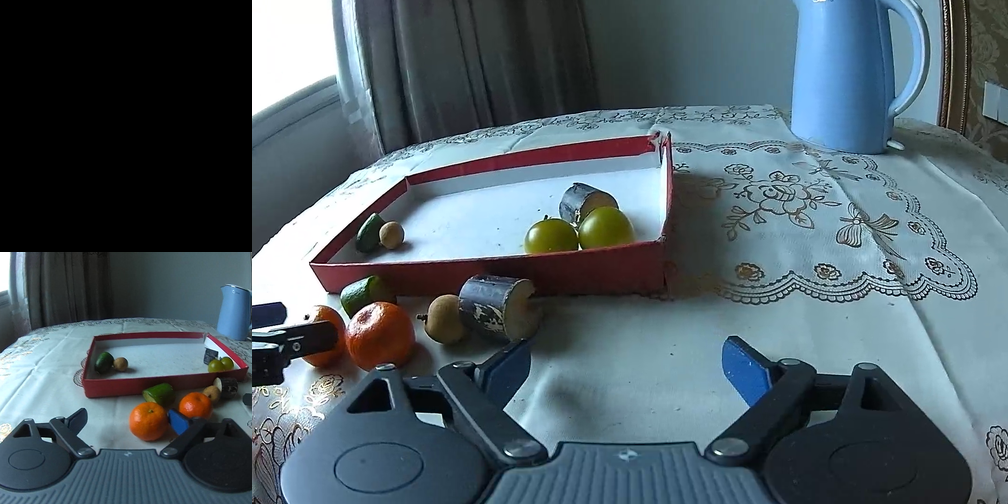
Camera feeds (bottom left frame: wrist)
Query: Which is at a greater distance from the camera, the counter at x=45, y=388 or the spot at pixel x=74, y=309?
Result: spot at pixel x=74, y=309
Query: The small brown fruit at x=212, y=393 from the counter at x=45, y=388, distance? Answer in centimeters.
Result: 27.2
Query: From the camera, how far is the small brown fruit at x=212, y=393? Answer in centimeters.
Result: 17.9
Query: Please tell me the depth of the green fruit at x=104, y=362 as seen from the camera. Answer in centimeters.
Result: 24.8
Query: What's the as-the-crow-flies distance from the spot at pixel x=210, y=394 to the spot at pixel x=151, y=271? Answer in centimeters.
Result: 120.3
